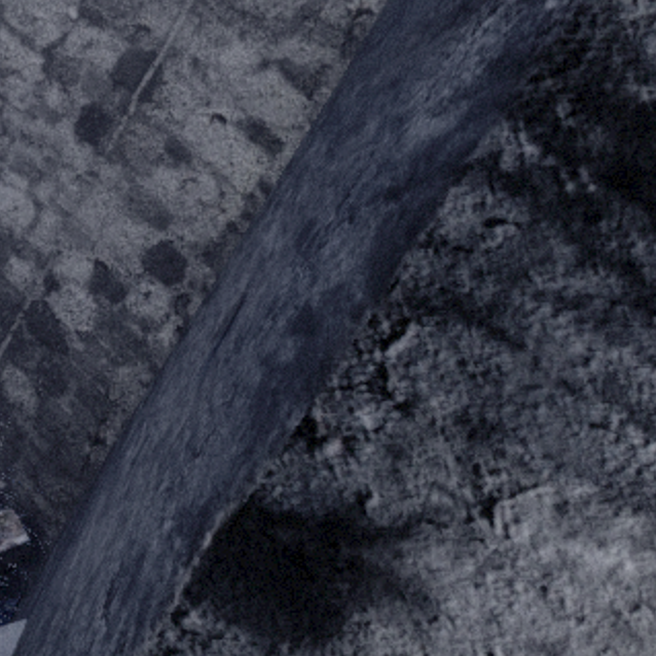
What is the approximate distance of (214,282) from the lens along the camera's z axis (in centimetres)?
224

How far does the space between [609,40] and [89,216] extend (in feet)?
7.38

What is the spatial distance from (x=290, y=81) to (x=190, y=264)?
2.43ft

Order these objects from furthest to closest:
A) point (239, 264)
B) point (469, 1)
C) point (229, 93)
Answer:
point (229, 93), point (239, 264), point (469, 1)

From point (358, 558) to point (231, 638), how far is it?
6.1 inches

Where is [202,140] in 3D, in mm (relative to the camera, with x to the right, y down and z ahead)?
(-472, -699, 2339)

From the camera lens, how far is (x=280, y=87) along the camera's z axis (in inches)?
88.5

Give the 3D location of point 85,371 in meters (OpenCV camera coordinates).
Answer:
(-0.94, 0.16, 2.43)

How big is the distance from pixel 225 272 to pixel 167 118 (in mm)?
742

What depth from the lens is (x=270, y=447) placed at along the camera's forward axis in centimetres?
69

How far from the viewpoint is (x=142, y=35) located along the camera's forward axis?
247 cm

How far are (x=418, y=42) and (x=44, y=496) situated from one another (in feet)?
6.95

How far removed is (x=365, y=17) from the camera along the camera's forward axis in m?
2.17

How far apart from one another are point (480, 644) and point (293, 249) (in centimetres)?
69

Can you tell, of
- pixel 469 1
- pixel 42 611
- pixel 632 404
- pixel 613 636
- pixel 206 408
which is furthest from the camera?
pixel 42 611

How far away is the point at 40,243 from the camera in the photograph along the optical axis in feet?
8.41

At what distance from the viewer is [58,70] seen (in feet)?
8.55

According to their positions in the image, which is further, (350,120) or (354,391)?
(350,120)

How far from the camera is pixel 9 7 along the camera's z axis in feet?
9.00

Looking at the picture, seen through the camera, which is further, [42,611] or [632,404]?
[42,611]

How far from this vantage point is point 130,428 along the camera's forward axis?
2.10 meters

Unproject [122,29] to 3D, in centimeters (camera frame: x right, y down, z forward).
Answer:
(-85, -123, 251)

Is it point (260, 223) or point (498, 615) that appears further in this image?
point (260, 223)
